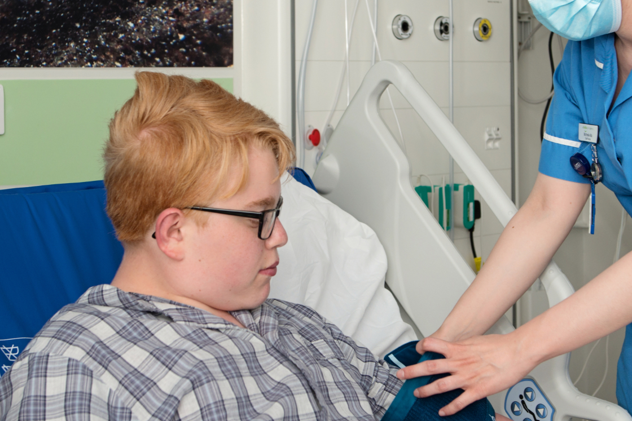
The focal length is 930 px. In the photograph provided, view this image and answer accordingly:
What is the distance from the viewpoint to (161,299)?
138 centimetres

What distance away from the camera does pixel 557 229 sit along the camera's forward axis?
68.0 inches

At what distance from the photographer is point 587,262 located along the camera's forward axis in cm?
336

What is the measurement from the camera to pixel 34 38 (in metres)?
2.24

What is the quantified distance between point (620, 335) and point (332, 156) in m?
1.57

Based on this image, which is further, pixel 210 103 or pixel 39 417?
pixel 210 103

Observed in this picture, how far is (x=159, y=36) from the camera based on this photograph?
242cm

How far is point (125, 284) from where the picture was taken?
4.65 ft

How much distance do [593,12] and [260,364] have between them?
78 cm

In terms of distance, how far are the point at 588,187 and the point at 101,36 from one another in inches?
50.1

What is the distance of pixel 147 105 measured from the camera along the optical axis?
4.57 feet

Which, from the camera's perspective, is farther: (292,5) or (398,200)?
(292,5)

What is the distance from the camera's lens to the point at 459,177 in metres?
2.89

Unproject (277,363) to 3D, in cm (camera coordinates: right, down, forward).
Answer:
(-6, 23, 138)

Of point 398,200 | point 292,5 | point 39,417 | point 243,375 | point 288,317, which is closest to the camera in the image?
point 39,417

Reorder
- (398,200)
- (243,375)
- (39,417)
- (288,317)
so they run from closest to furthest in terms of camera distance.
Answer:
(39,417)
(243,375)
(288,317)
(398,200)

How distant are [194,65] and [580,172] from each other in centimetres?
118

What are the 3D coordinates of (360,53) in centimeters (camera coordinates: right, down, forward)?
(13, -45, 264)

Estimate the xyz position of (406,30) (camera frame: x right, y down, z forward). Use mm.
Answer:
(262, -526, 2687)

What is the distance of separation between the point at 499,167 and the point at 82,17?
1363 mm

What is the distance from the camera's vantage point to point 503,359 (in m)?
1.44

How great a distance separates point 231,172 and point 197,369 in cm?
29

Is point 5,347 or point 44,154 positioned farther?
point 44,154
